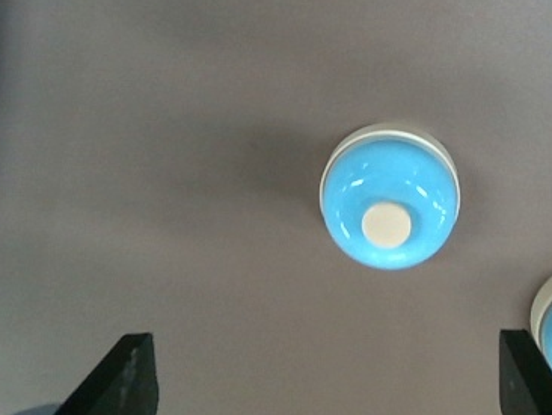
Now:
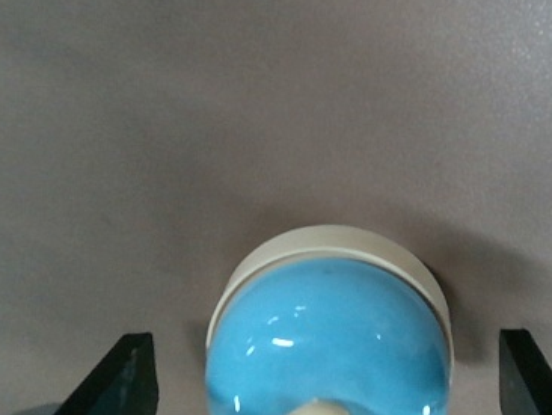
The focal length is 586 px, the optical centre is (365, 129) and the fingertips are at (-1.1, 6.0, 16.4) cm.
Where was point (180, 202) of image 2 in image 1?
[292, 124]
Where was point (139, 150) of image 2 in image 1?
[263, 98]
